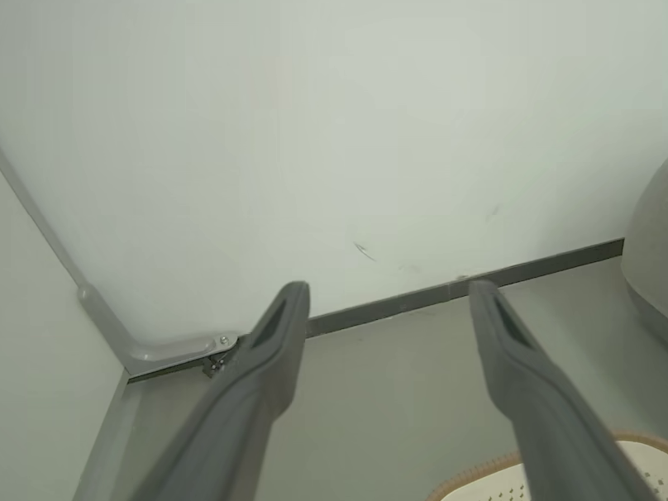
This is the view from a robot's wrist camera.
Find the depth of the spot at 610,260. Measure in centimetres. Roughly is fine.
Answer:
85cm
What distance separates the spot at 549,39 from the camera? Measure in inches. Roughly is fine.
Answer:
24in
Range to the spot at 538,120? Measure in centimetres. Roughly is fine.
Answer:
68cm
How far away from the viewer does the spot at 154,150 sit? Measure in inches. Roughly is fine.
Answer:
27in
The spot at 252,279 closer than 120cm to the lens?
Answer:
yes
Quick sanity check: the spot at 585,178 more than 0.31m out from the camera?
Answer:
yes
